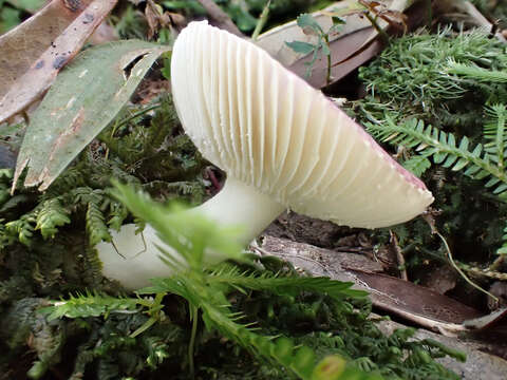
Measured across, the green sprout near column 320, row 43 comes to 12 millimetres.
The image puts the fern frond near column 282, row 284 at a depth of 116 millimetres.
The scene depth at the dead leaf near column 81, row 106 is 134 millimetres.
